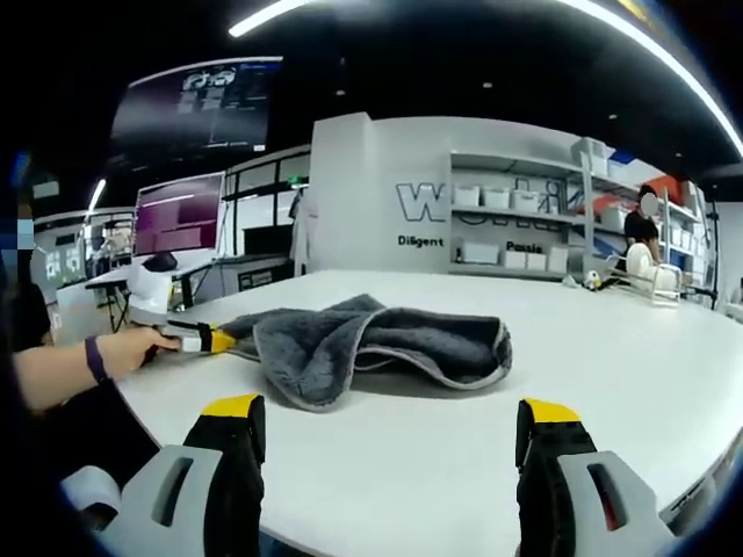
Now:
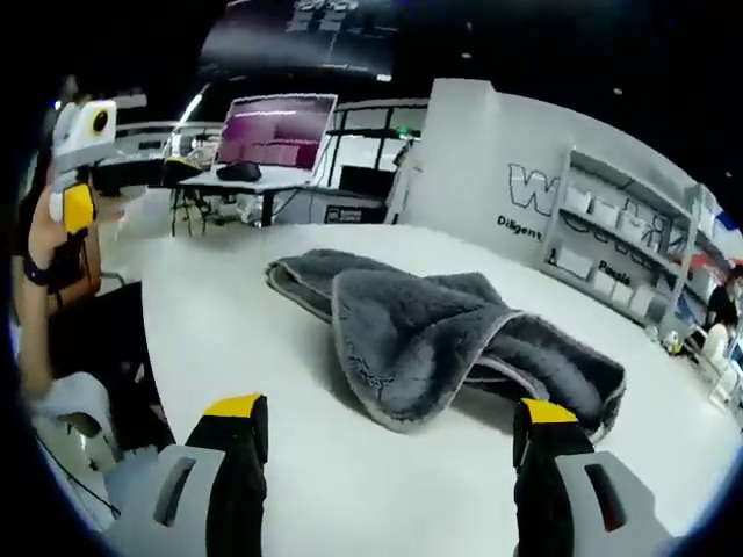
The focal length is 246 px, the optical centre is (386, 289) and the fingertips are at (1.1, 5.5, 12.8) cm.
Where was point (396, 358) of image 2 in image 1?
[306, 366]
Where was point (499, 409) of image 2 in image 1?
[403, 383]
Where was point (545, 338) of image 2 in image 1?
[417, 321]
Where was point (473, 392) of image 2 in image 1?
[379, 377]
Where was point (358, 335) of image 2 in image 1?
[276, 357]
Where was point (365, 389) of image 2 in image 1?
[289, 389]
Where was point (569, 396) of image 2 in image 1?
[452, 354]
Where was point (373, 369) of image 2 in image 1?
[291, 375]
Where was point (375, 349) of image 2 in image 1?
[290, 364]
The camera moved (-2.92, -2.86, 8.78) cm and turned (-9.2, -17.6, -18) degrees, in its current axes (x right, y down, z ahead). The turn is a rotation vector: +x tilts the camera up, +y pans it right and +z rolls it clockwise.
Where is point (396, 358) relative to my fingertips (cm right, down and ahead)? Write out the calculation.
In image 1: (306, 366)
Lens distortion: small
Corrected for the turn = (306, 366) rotated by (9.2, 17.6, 18) degrees = (372, 307)
Shift in y = 307 - 358 = -51 px
Pixels from centre = 307 - 289 = 18 px
Depth = (focal length * move down - pixels from centre * move ahead) / shift = (246 * (-2.86) - 18 * 8.78) / (-51) = (-703.56 - 158.04) / (-51) = -861.6 / (-51) = 16.9 cm
Right of the camera ~ 0.7 cm
Down from the camera ~ 4.9 cm
Offset = (right, down, depth) - fingertips = (0.7, 4.9, 16.9) - (1.1, 5.5, 12.8) = (-0.4, -0.6, 4.1) cm
Between the fingers? no
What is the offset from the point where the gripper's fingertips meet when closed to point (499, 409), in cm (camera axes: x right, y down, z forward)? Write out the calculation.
In image 1: (403, 383)
Lens distortion: too large to triangulate
Depth ~ 18.6 cm
Right of the camera ~ 10.2 cm
Down from the camera ~ 10.8 cm
Offset = (right, down, depth) - fingertips = (10.2, 10.8, 18.6) - (1.1, 5.5, 12.8) = (9.1, 5.3, 5.8) cm
Between the fingers? no
